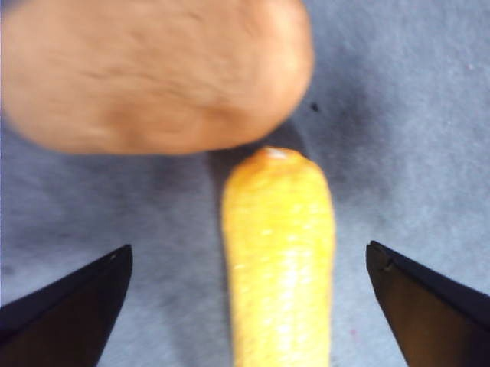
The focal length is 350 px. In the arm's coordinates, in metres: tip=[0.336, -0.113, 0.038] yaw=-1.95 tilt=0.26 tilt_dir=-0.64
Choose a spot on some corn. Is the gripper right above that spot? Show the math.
Corn: at (279, 261)
Where the gripper would land: (250, 254)
Offset right in the image ~ 0.009 m
Offset up in the image ~ 0.001 m
Image right, in the arm's axes = (cos(yaw), sin(yaw)) = (cos(-1.95), sin(-1.95)) = (-0.370, -0.929)
Image up, in the arm's axes = (-sin(yaw), cos(yaw)) = (0.929, -0.370)
Move = offset right * image right + offset up * image up = 0.009 * (-0.370, -0.929) + 0.001 * (0.929, -0.370) = (-0.002, -0.009) m
Target = tip + move = (0.336, -0.113) + (-0.002, -0.009) = (0.334, -0.122) m
Distance to move = sqrt((-0.002)**2 + (-0.009)**2) = 0.009 m
Lined up (within 0.02 m)? 0.009 < 0.02, so yes
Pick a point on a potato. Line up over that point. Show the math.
Potato: at (154, 73)
Where the gripper would land: (250, 254)
Offset right in the image ~ -0.027 m
Offset up in the image ~ 0.060 m
Image right, in the arm's axes = (cos(yaw), sin(yaw)) = (cos(-1.95), sin(-1.95)) = (-0.370, -0.929)
Image up, in the arm's axes = (-sin(yaw), cos(yaw)) = (0.929, -0.370)
Move = offset right * image right + offset up * image up = -0.027 * (-0.370, -0.929) + 0.060 * (0.929, -0.370) = (0.066, 0.003) m
Target = tip + move = (0.336, -0.113) + (0.066, 0.003) = (0.402, -0.110) m
Distance to move = sqrt(0.066**2 + 0.003**2) = 0.066 m
Already lined up (within 0.02 m)? 0.066 >= 0.02, so no
